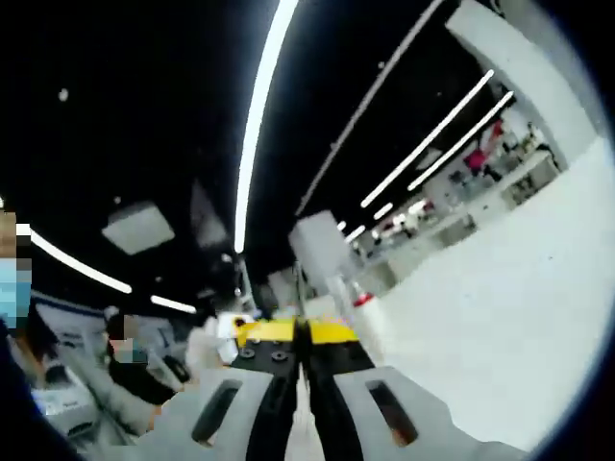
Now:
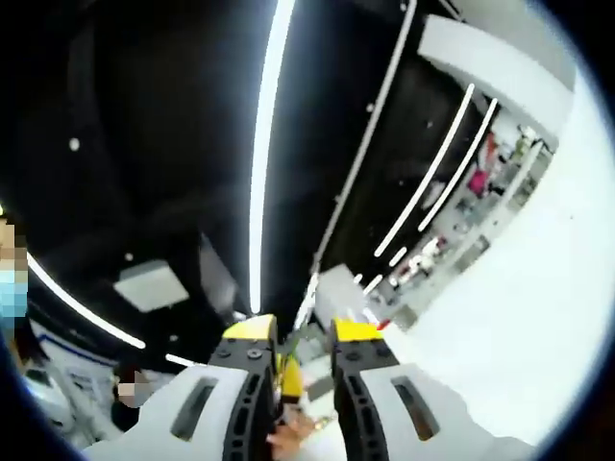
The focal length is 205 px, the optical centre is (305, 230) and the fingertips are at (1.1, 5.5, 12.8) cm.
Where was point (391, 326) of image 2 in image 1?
[372, 302]
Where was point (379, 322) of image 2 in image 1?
[360, 294]
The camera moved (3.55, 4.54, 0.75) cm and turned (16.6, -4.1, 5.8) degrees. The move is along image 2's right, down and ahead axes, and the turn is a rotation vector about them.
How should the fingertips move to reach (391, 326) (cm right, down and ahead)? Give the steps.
In image 1: (372, 302)
Lens distortion: too large to triangulate
Depth by eye ≈ 27.0 cm
Right of the camera ≈ 13.3 cm
Down from the camera ≈ 14.8 cm
Offset = (right, down, depth) − fingertips = (13.3, 14.8, 27.0) − (1.1, 5.5, 12.8) = (12.2, 9.3, 14.2) cm
Between the fingers? no
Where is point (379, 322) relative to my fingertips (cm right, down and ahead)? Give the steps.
In image 1: (360, 294)
Lens distortion: too large to triangulate
Depth by eye ≈ 27.8 cm
Right of the camera ≈ 11.4 cm
Down from the camera ≈ 14.2 cm
Offset = (right, down, depth) − fingertips = (11.4, 14.2, 27.8) − (1.1, 5.5, 12.8) = (10.3, 8.7, 15.0) cm
Between the fingers? no
